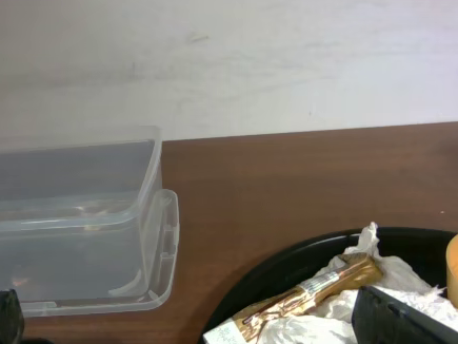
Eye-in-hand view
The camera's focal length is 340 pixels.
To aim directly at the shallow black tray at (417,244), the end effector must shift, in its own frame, down.
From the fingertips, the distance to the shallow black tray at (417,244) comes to 0.310 m.
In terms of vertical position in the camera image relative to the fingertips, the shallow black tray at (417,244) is further up.
